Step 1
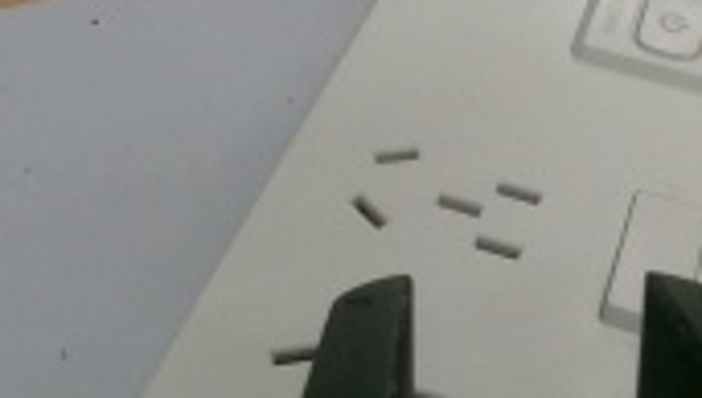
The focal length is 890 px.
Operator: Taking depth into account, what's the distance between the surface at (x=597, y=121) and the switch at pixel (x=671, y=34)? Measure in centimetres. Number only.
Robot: 2.7
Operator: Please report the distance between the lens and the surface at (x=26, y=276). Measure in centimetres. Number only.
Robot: 18.2
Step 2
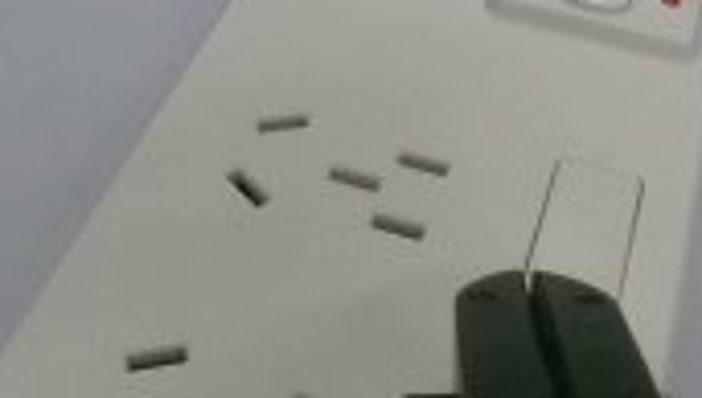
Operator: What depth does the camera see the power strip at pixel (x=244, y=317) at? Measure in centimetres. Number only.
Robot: 12.2
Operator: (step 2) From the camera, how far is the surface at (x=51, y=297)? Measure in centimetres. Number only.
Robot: 12.5
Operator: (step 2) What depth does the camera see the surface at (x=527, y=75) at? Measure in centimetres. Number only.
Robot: 15.1
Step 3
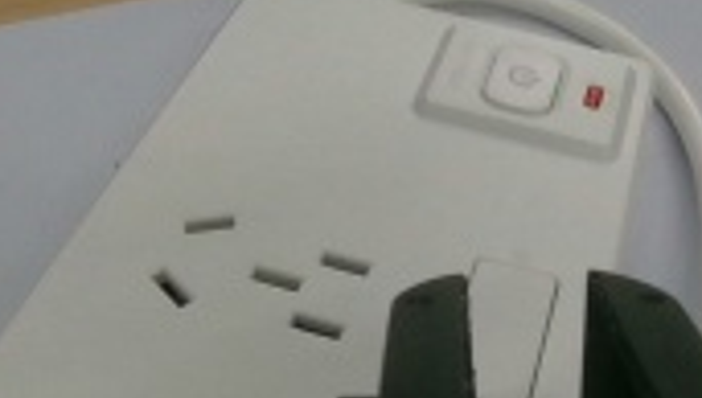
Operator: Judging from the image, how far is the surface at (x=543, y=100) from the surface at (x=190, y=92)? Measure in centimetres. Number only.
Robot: 6.5
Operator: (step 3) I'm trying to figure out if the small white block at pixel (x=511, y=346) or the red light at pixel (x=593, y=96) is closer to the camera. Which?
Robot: small white block
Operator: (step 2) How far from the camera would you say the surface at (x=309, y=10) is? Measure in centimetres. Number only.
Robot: 16.1
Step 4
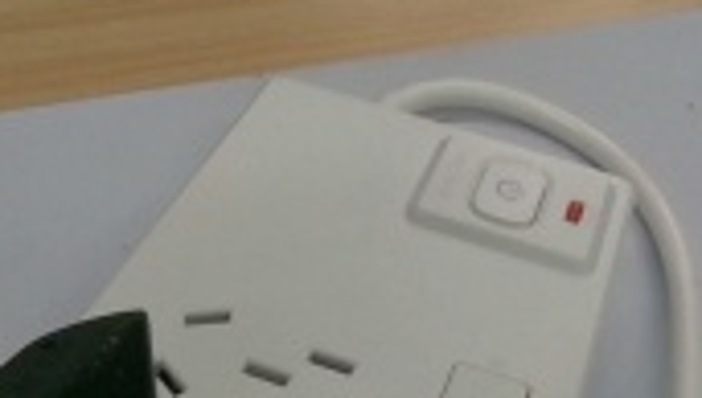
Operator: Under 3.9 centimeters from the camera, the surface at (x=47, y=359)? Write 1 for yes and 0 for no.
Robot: 0
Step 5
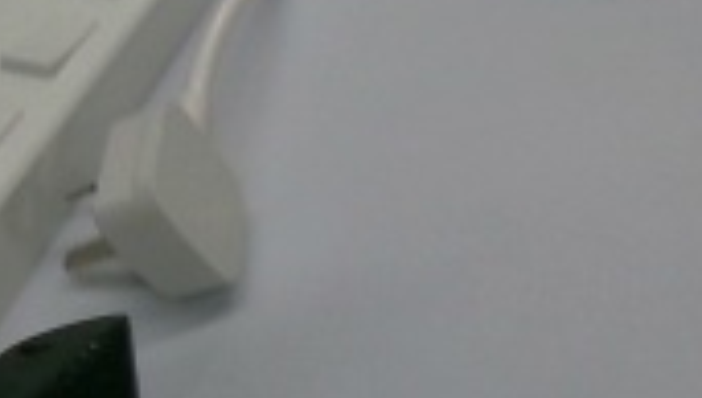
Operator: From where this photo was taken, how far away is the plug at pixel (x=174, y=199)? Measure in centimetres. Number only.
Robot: 19.7
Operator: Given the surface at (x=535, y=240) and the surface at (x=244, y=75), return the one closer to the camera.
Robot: surface at (x=535, y=240)
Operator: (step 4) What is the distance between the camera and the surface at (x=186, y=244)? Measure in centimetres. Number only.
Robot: 17.0
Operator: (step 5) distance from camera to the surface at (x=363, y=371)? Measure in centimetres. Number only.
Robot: 20.0
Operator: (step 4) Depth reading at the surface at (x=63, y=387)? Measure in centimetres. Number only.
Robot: 7.8
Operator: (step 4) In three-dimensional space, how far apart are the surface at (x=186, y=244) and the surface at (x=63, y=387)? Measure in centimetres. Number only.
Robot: 9.2
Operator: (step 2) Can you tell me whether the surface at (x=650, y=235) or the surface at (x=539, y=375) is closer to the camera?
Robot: surface at (x=539, y=375)
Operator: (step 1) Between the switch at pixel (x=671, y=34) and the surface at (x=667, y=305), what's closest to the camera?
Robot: surface at (x=667, y=305)
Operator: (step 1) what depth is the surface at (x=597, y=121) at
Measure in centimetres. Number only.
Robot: 16.9
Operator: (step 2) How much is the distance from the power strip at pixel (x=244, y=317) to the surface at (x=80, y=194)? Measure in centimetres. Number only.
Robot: 5.9
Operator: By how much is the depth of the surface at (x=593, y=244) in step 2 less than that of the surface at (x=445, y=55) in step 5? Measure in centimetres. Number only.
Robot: 17.5
